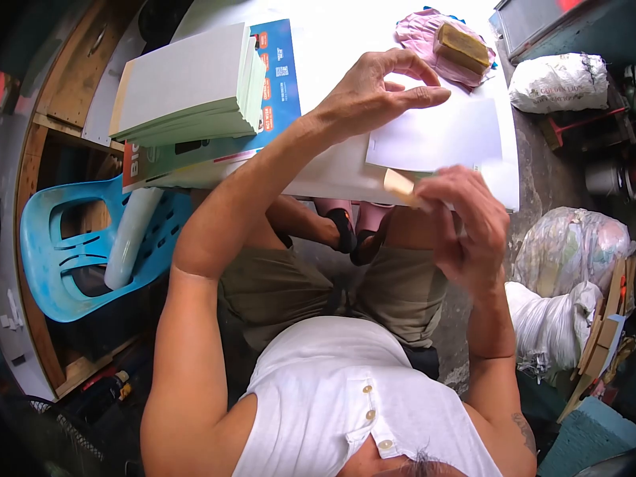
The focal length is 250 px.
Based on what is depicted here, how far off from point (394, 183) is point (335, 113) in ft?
0.33

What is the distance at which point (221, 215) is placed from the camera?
239mm

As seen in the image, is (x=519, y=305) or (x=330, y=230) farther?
(x=519, y=305)

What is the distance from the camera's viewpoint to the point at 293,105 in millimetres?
274

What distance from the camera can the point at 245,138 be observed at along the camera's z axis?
0.28 metres

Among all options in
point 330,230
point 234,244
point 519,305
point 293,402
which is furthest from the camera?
point 519,305

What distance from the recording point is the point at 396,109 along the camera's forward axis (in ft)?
0.56

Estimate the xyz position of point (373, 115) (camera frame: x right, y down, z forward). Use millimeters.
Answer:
(45, -102, 181)

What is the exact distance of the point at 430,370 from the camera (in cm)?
42.5

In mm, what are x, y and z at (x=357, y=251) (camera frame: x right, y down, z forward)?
(123, 41, 763)

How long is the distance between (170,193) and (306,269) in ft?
1.57

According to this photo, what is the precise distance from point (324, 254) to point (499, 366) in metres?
0.84

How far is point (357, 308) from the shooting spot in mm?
484

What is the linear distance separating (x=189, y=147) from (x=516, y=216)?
60.95 inches

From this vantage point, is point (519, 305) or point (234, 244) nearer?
point (234, 244)

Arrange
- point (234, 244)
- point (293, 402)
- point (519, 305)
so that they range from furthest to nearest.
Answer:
point (519, 305), point (234, 244), point (293, 402)

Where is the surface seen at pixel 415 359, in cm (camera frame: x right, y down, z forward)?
(19.4, 24.9, 42.5)

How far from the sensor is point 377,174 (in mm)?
274

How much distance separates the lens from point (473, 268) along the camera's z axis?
176mm

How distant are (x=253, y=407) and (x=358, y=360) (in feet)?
0.60

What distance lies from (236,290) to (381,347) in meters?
0.29

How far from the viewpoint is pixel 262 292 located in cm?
45.3
